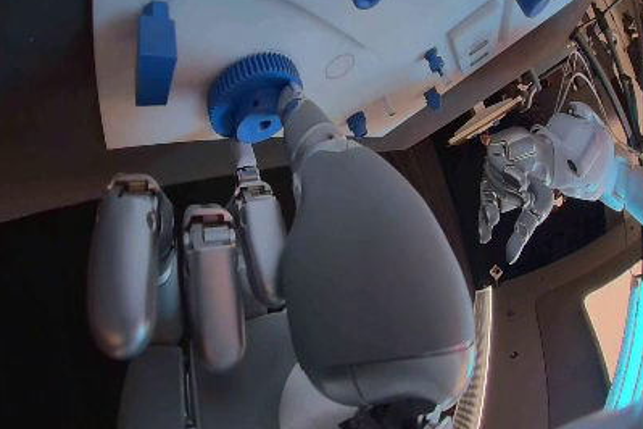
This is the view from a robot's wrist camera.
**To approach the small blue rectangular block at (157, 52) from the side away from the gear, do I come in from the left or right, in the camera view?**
left

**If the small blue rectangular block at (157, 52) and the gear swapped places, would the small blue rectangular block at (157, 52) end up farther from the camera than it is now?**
yes

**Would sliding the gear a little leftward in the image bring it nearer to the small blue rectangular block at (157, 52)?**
yes

